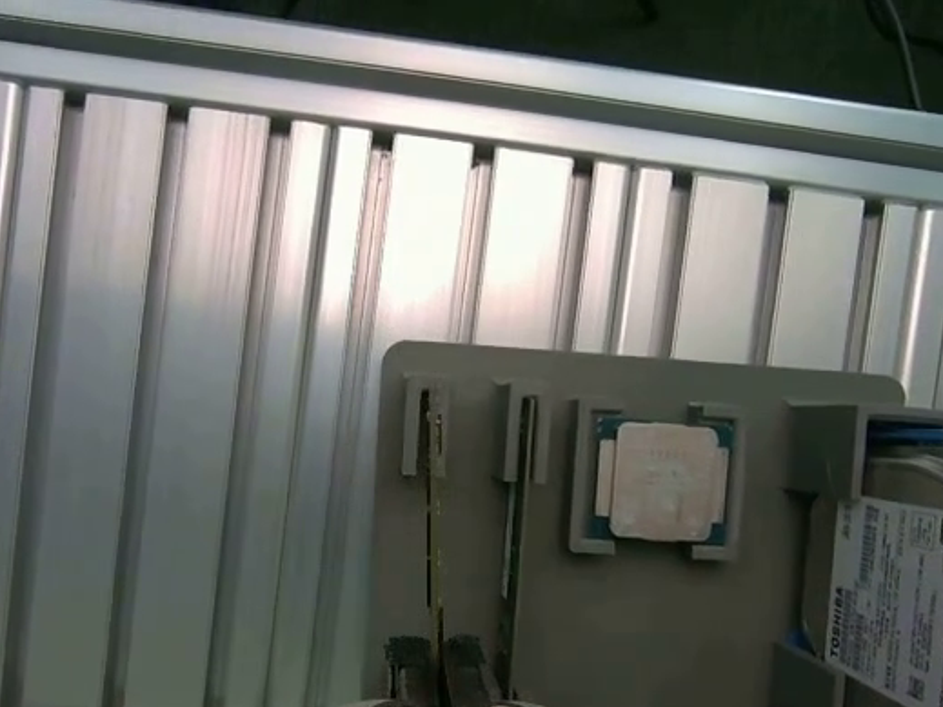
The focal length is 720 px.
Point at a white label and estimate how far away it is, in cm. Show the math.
Position in the image: (905, 602)
Edge pixels: (904, 504), (904, 706)
Size in pixels = 706 - 504 = 202 px
True size ≈ 6.2 cm
Distance from the camera = focal length × true size / size in pixels = 720 × 6.2 / 202 = 22.1 cm
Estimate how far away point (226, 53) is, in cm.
27.5
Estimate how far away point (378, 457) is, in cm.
27.5
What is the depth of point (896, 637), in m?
0.22
